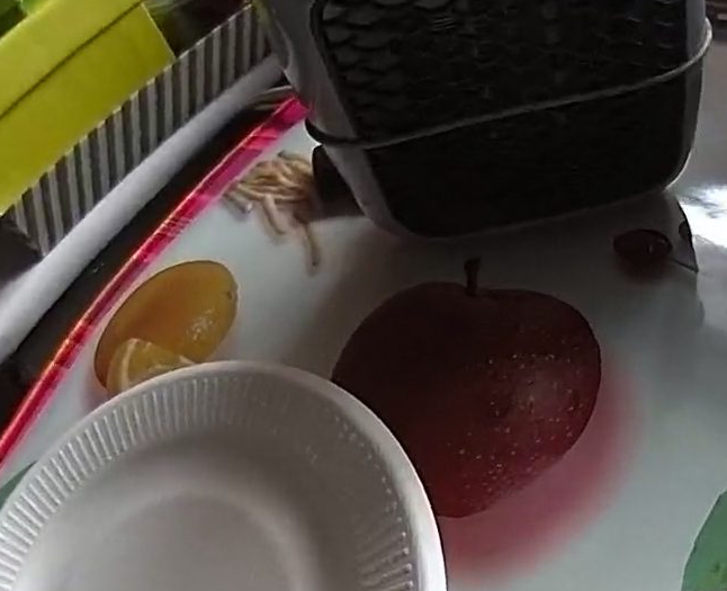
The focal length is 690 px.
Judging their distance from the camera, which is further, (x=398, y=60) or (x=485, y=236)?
(x=485, y=236)

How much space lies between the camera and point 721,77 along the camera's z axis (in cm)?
26.6

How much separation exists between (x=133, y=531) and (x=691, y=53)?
8.77 inches

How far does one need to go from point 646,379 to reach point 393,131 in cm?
9.9

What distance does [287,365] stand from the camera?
231 millimetres

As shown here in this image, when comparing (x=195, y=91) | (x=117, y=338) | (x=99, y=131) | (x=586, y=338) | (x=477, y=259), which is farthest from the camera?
(x=195, y=91)

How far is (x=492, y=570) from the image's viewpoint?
0.532 ft

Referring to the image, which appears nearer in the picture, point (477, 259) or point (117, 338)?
point (477, 259)

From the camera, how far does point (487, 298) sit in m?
0.221

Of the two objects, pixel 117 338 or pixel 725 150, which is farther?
pixel 117 338

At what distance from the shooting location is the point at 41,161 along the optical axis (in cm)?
37.6

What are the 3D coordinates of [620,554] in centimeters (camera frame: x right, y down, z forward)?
(6.4, 6.2, 15.4)

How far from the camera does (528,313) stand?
0.696 feet

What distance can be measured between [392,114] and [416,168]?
0.021 metres

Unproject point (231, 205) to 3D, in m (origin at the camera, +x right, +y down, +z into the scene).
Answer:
(-0.057, -0.041, 0.299)

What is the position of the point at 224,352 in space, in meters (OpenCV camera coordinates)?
(-0.050, 0.019, 0.244)

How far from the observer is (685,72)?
0.578ft

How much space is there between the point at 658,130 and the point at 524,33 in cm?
5.4

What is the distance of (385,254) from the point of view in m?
0.249

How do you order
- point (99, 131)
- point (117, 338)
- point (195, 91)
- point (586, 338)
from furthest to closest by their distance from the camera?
1. point (195, 91)
2. point (99, 131)
3. point (117, 338)
4. point (586, 338)

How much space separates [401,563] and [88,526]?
12.0cm

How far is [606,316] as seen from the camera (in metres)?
0.202

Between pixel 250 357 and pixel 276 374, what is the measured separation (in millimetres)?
34
